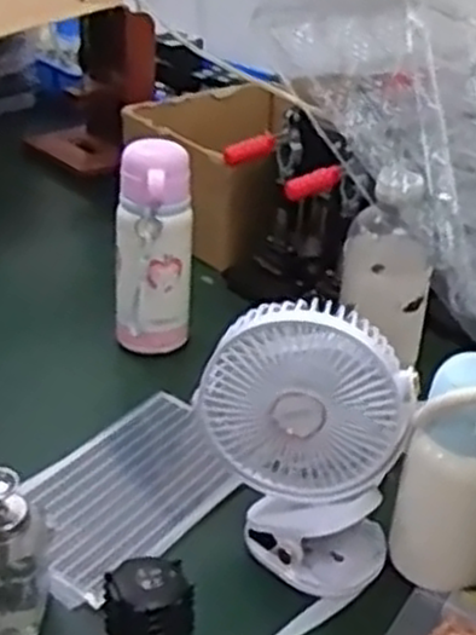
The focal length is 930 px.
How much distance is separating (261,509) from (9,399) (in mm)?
316

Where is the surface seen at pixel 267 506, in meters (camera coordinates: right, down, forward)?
(0.025, 0.153, 0.751)

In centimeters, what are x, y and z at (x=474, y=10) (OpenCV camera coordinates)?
(23.7, -30.8, 90.8)

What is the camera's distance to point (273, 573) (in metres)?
0.702

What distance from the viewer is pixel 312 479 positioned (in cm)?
70.0

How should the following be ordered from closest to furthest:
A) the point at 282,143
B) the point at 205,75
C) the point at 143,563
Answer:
the point at 143,563
the point at 282,143
the point at 205,75

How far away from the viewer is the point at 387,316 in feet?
2.749

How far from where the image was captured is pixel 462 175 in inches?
31.51

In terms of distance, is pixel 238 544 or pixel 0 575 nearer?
pixel 0 575

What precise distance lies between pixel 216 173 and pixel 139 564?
21.39 inches

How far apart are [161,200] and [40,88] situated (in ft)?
2.833

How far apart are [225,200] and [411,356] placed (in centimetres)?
33.0

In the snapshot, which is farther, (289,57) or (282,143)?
(282,143)

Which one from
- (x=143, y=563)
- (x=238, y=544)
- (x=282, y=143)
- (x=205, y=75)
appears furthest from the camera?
(x=205, y=75)

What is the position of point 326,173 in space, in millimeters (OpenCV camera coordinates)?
(89, -143, 914)

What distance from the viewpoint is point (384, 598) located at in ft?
2.272

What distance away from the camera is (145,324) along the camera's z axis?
36.65 inches

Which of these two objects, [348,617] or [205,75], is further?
[205,75]

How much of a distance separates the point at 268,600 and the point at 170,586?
0.094m

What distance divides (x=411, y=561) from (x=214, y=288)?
502 millimetres

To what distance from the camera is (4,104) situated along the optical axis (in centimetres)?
162.1

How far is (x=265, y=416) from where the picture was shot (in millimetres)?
668

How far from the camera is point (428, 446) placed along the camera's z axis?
667mm
